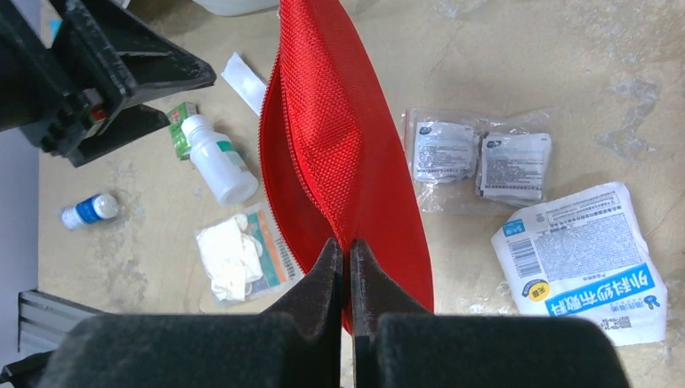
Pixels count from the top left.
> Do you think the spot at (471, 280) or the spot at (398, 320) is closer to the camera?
The spot at (398, 320)
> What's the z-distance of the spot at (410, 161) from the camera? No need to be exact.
Approximately 346 millimetres
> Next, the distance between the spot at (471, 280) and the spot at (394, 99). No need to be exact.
Approximately 173 millimetres
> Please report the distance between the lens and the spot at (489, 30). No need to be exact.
Approximately 316 millimetres
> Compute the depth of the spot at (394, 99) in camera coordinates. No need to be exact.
Approximately 352 millimetres
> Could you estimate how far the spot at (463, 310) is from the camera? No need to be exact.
Approximately 325 millimetres
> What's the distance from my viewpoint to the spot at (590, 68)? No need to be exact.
Approximately 284 millimetres
